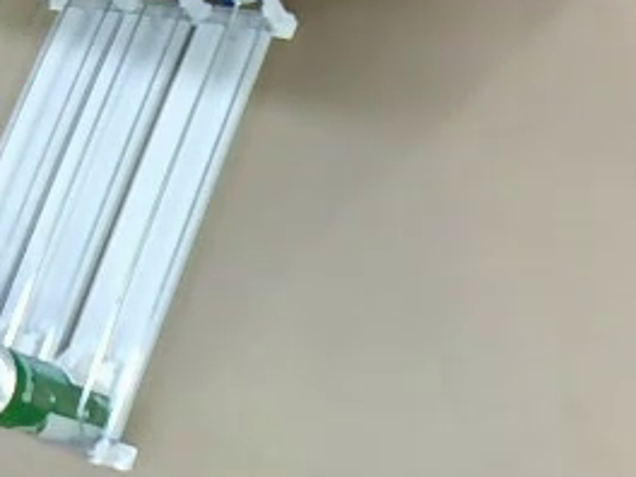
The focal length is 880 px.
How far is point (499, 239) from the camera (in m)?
0.578
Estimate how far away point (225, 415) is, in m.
0.624
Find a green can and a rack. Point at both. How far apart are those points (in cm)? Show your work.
Green can: pixel (8, 389), depth ≈ 52.9 cm
Rack: pixel (78, 193), depth ≈ 70.7 cm
Gap in the image plane ≈ 14.9 cm
Depth gap = 70.7 - 52.9 = 17.8 cm
Distance = sqrt(gap in the image plane^2 + depth gap^2) = sqrt(14.9^2 + 17.8^2) = 23.2 cm
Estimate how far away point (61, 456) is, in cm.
66.6
